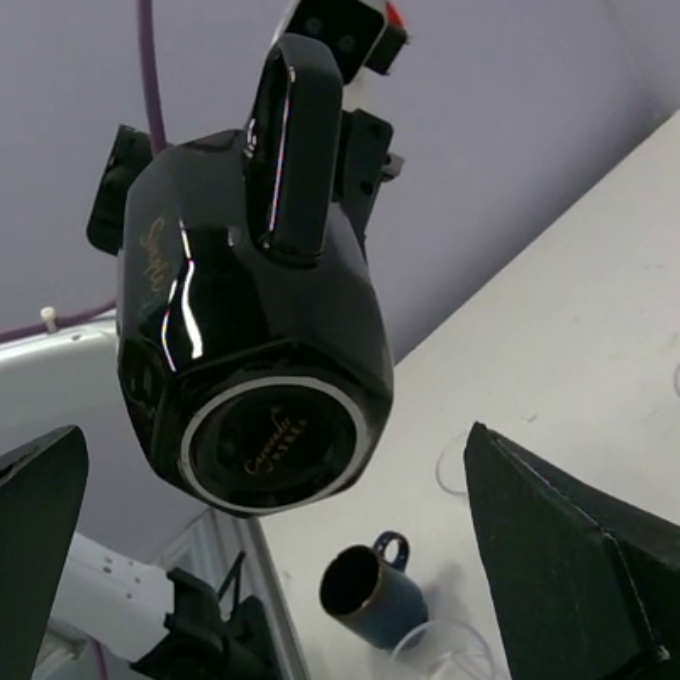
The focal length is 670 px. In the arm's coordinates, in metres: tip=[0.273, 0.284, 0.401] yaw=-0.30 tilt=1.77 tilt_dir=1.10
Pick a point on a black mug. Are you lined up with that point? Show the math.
Black mug: pixel (382, 618)
Where the gripper would land if it went straight down: below the image
Gap right in the image ≈ -0.179 m
Gap up in the image ≈ 0.205 m
Image right, in the arm's axes = (cos(yaw), sin(yaw)) = (cos(-0.30), sin(-0.30)) = (0.955, -0.296)
Image up, in the arm's axes = (-sin(yaw), cos(yaw)) = (0.296, 0.955)
Move = gap right · image right + gap up · image up = -0.179 · (0.955, -0.296) + 0.205 · (0.296, 0.955) = (-0.110, 0.249) m
Goal = tip + move = (0.273, 0.284) + (-0.110, 0.249) = (0.163, 0.533) m
Distance to move = √((-0.110)² + 0.249²) = 0.272 m
Lined up (within 0.02 m)? 0.272 ≥ 0.02, so no
